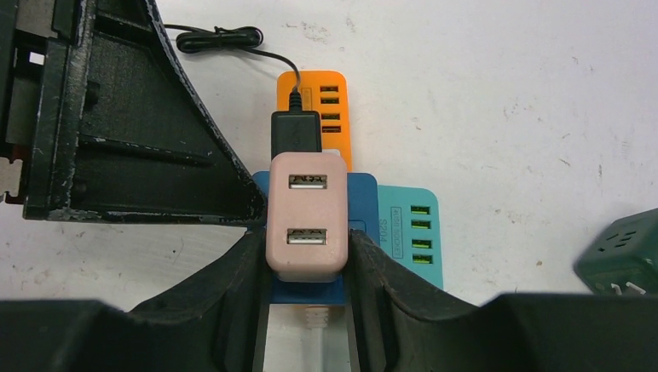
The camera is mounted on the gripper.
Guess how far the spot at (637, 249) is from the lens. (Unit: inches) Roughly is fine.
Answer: 9
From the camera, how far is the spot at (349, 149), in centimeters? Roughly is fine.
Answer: 24
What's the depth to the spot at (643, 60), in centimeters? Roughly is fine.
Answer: 35
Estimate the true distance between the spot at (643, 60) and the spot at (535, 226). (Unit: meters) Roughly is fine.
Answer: 0.21
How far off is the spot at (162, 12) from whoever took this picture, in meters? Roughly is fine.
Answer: 0.30
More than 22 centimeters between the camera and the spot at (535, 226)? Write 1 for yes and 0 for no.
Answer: 1
